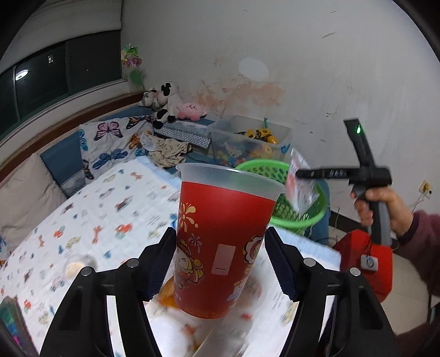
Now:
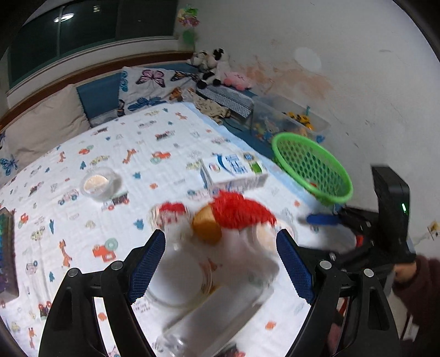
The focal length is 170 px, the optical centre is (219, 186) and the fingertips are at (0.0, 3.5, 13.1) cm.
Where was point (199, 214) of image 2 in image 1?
[165, 288]
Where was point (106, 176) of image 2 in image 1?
[82, 260]
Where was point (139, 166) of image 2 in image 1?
[107, 244]
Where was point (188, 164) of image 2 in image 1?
[149, 233]
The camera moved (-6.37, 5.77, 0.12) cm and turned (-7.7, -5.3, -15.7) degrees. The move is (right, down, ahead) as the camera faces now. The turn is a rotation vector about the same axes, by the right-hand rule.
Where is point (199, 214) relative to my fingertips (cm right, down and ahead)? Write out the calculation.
Same point in image 1: (165, 288)
Lens distortion: too large to triangulate
Depth by eye ≈ 22.1 cm
Right of the camera = (x - centre x) * depth / focal length = (199 - 219) * 22.1 / 170 = -2.6 cm
Down from the camera = (y - centre y) * depth / focal length = (214 - 186) * 22.1 / 170 = 3.6 cm
From the fingertips = (right, down, depth) - fingertips = (-2.6, 3.6, 22.1) - (0.0, 3.5, 13.1) = (-2.6, 0.1, 9.0) cm
Between the fingers? no
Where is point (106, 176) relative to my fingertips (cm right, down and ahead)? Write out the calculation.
Same point in image 1: (82, 260)
Lens distortion: too large to triangulate
Depth by eye ≈ 25.9 cm
Right of the camera ≈ -20.6 cm
Down from the camera ≈ -1.9 cm
From the fingertips = (right, down, depth) - fingertips = (-20.6, -1.9, 25.9) - (0.0, 3.5, 13.1) = (-20.6, -5.4, 12.8) cm
Between the fingers? no
